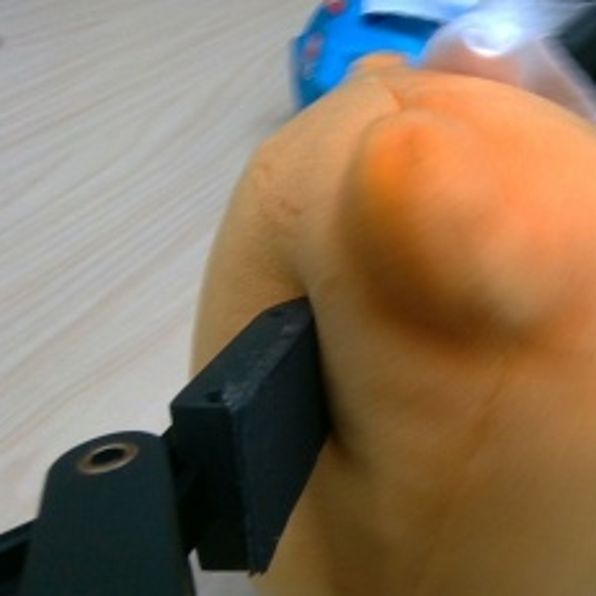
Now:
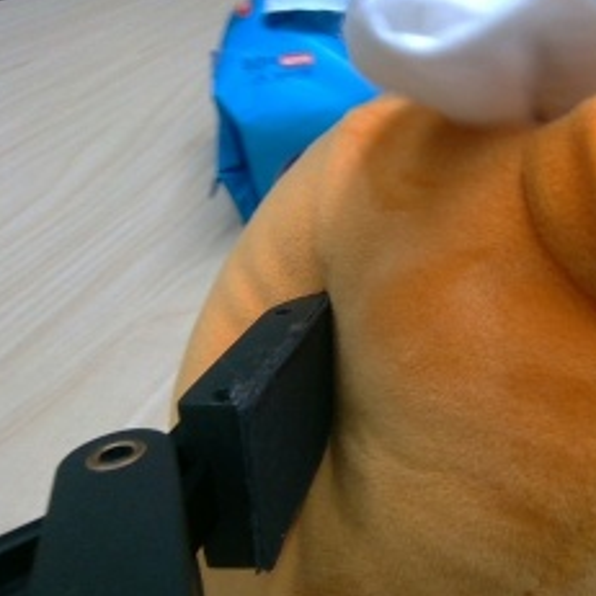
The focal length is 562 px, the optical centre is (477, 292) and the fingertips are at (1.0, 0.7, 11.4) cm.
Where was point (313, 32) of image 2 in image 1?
[405, 33]
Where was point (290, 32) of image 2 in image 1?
[384, 31]
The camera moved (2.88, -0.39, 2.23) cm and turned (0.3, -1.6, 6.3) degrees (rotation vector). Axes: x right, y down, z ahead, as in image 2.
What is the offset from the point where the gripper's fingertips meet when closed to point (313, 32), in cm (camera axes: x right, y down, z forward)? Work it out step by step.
In image 1: (405, 33)
Lens distortion: small
Corrected for the turn = (405, 33) rotated by (-0.3, 1.6, -6.3) degrees = (393, 46)
Shift in x = 393 - 313 = 80 px
Pixels from centre = 393 - 477 = -84 px
Depth = (focal length · move right - pixels from centre · move ahead) / shift = (562 · 2.88 - (-84) · 2.23) / 80 = (1618.56 - (-187.32)) / 80 = 1805.88 / 80 = 22.6 cm
Right of the camera = (x - centre x) · depth / focal length = (313 - 477) · 22.6 / 562 = -6.6 cm
Down from the camera = (y - centre y) · depth / focal length = (32 - 292) · 22.6 / 562 = -10.5 cm
From the fingertips = (right, down, depth) - fingertips = (-6.6, -10.5, 22.6) - (1.0, 0.7, 11.4) = (-7.6, -11.2, 11.2) cm
Between the fingers? no
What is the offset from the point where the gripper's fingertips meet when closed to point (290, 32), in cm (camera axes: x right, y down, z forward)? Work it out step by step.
In image 1: (384, 31)
Lens distortion: small
Corrected for the turn = (384, 31) rotated by (-0.3, 1.6, -6.3) degrees = (373, 47)
Shift in x = 373 - 290 = 83 px
Pixels from centre = 373 - 477 = -104 px
Depth = (focal length · move right - pixels from centre · move ahead) / shift = (562 · 2.88 - (-104) · 2.23) / 83 = (1618.56 - (-231.92)) / 83 = 1850.48 / 83 = 22.3 cm
Right of the camera = (x - centre x) · depth / focal length = (290 - 477) · 22.3 / 562 = -7.4 cm
Down from the camera = (y - centre y) · depth / focal length = (32 - 292) · 22.3 / 562 = -10.3 cm
From the fingertips = (right, down, depth) - fingertips = (-7.4, -10.3, 22.3) - (1.0, 0.7, 11.4) = (-8.4, -11.0, 10.9) cm
Between the fingers? no
